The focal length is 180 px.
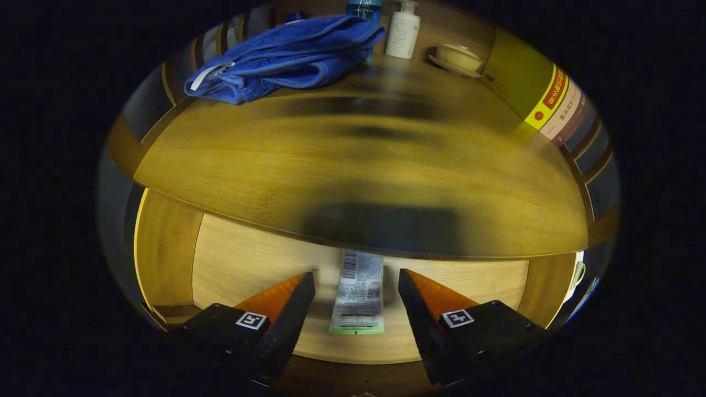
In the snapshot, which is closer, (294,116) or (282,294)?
(282,294)

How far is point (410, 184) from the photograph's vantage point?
158mm

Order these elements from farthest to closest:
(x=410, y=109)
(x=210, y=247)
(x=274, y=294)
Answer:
(x=410, y=109), (x=210, y=247), (x=274, y=294)

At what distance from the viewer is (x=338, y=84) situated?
225 millimetres

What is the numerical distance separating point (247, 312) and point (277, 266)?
3.61 inches

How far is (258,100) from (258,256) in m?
0.276

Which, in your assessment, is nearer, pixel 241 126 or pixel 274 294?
pixel 274 294

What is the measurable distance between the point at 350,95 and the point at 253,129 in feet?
0.478

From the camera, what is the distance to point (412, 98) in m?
0.212

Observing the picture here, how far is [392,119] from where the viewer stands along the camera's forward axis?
7.51 inches

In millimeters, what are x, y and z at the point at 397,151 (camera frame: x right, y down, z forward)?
(40, -57, 171)

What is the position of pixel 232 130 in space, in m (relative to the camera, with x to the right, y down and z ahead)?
(-0.183, -0.119, 0.190)

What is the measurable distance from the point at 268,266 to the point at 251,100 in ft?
0.975

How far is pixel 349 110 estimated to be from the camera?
0.196 m

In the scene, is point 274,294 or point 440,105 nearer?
point 274,294

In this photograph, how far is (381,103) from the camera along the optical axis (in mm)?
203

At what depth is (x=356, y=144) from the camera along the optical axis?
0.572ft

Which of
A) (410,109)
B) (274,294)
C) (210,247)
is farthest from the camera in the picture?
(410,109)

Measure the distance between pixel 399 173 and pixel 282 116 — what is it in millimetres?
175

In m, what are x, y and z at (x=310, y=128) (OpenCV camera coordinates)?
(-0.055, -0.097, 0.184)

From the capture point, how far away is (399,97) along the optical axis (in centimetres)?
21.1

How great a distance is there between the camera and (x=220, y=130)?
19.2 cm

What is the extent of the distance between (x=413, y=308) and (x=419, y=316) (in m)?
0.012
